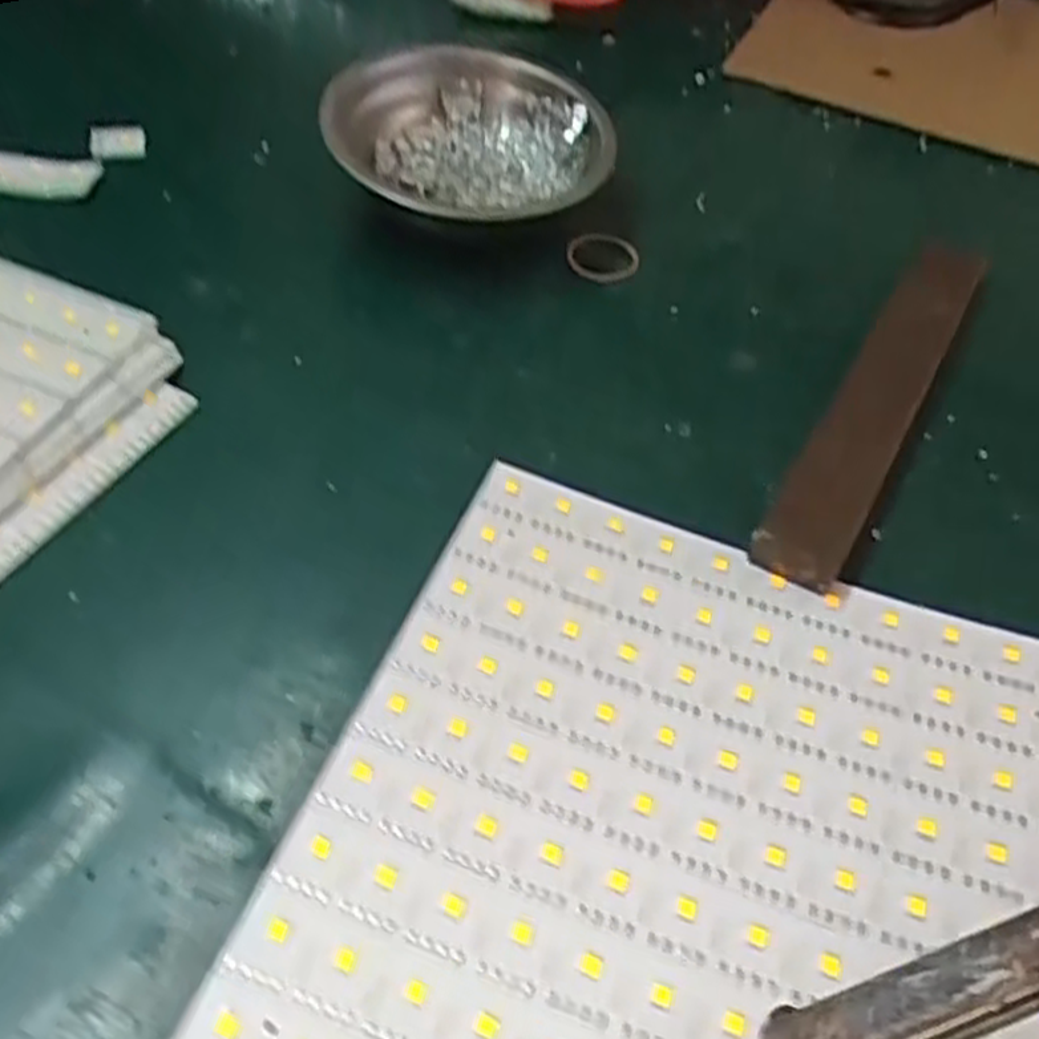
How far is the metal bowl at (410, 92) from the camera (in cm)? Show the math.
Opposite edges: (319, 112), (617, 156)
Actual size ≈ 13.3 cm
Size in the image = √((617 − 319)² + (156 − 112)²) = 301 px
Focal length ≈ 1040 px
Depth = focal length × actual size / size in the image = 1040 × 13.3 / 301 = 46.0 cm
